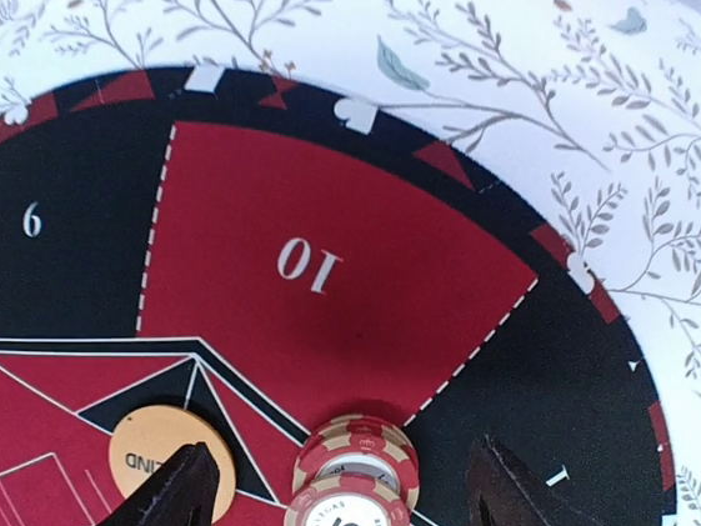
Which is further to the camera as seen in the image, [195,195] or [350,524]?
[195,195]

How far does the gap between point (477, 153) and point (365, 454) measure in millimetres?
106

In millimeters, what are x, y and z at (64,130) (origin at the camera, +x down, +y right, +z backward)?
(-53, -116, -140)

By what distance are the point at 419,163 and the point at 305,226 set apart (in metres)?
0.043

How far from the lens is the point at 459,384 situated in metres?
0.134

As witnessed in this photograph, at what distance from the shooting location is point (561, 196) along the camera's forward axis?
0.141 meters

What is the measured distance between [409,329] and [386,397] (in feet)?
0.077

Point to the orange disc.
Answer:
(166, 456)

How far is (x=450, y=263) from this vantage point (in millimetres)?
137

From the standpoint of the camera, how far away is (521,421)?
13.3cm

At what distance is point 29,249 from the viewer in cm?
13.6

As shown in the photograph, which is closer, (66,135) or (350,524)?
(350,524)

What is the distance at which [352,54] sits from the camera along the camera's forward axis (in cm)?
14.4

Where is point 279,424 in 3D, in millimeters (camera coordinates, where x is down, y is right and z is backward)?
(53, -23, -133)

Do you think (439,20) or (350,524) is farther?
(439,20)

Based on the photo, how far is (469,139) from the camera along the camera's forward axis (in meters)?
0.142

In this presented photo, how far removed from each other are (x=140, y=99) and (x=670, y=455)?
0.850ft

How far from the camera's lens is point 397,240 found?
0.451 ft
